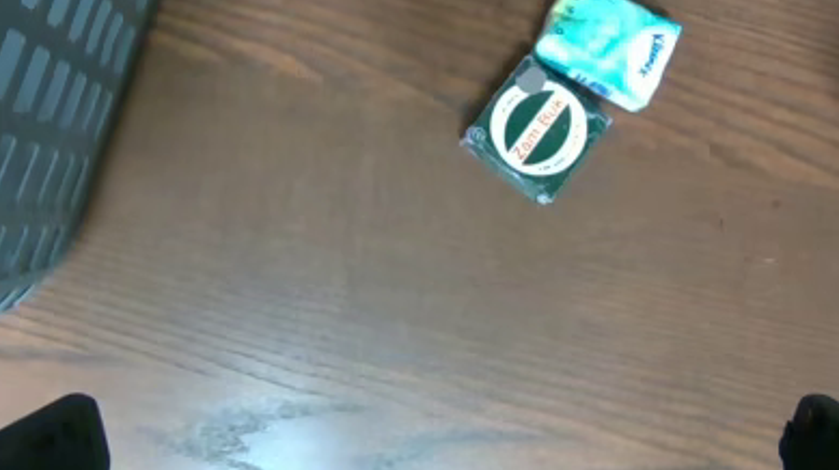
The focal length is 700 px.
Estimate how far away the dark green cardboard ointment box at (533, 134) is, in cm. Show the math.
Actual size ≈ 6.7 cm
Opposite edges: (501, 176), (573, 84)
Size in pixels = √((573 - 501)² + (176 - 84)²) = 117 px
Depth = focal length × actual size / size in pixels = 700 × 6.7 / 117 = 40.1 cm
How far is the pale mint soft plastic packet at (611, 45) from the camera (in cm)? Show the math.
Actual size ≈ 7.2 cm
Opposite edges: (550, 15), (662, 71)
Size in pixels = √((662 - 550)² + (71 - 15)²) = 125 px
Depth = focal length × actual size / size in pixels = 700 × 7.2 / 125 = 40.3 cm
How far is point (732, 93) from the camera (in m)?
0.440
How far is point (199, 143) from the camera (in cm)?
41.0
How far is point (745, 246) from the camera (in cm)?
43.2
